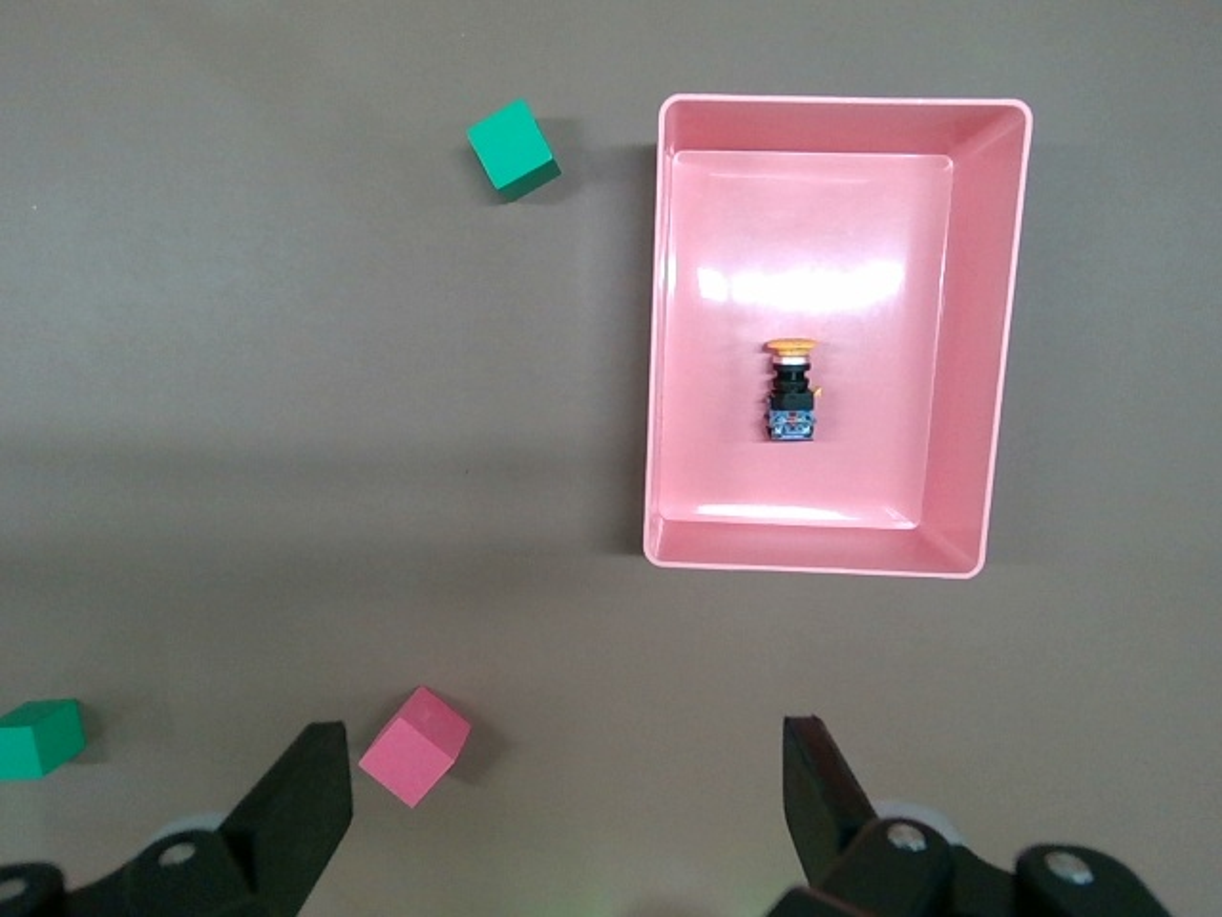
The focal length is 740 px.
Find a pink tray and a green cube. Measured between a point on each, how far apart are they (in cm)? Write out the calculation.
Pink tray: pixel (850, 224), depth ≈ 58.0 cm
Green cube: pixel (510, 144), depth ≈ 53.6 cm
Difference across the image ≈ 26.5 cm
Depth difference = 58.0 − 53.6 = 4.4 cm
Distance = √(difference across the image² + depth difference²) = √(26.5² + 4.4²) = 26.9 cm
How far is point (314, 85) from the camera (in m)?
0.587
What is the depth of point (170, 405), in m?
0.639
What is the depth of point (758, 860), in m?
0.678
